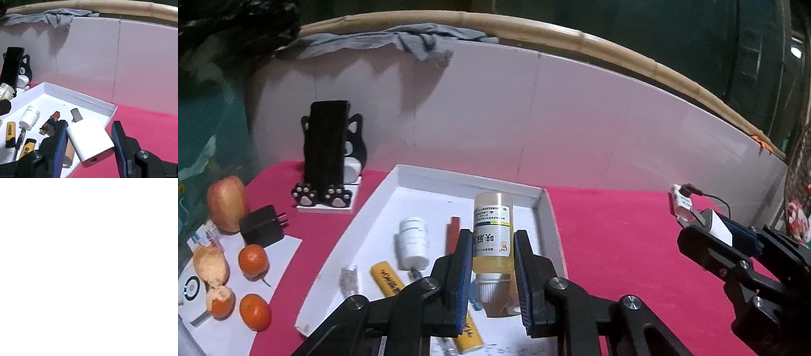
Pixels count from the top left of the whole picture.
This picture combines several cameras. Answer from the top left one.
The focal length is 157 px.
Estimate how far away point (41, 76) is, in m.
0.544
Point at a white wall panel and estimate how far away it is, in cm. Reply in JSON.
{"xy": [167, 64], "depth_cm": 38.5}
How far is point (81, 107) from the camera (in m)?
0.446
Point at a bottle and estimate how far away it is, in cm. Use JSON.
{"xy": [3, 91], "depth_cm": 18.0}
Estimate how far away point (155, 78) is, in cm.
41.1
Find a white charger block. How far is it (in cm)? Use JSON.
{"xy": [90, 140], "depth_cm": 10.0}
